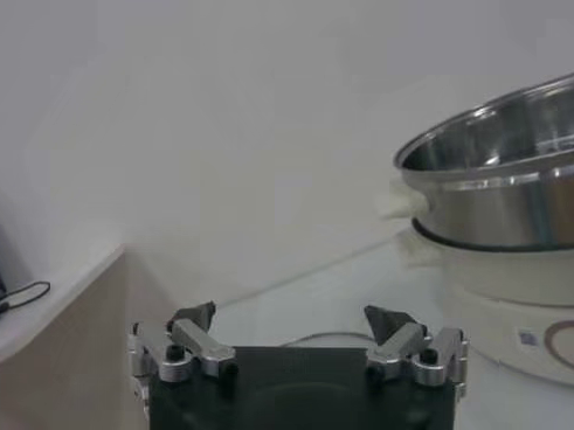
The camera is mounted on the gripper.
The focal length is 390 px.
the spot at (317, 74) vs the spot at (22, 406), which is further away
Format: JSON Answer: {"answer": "spot at (22, 406)"}
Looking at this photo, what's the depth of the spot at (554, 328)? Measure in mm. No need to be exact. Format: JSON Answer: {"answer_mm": 329}
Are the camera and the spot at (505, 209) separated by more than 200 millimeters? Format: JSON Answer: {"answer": true}
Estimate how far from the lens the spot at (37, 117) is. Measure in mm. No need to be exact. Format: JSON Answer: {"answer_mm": 706}
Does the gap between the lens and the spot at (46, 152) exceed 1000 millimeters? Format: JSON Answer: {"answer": false}
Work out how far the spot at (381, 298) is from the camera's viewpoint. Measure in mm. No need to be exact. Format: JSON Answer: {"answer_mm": 592}
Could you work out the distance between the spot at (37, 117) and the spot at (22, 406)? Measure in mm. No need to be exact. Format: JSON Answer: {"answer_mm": 667}
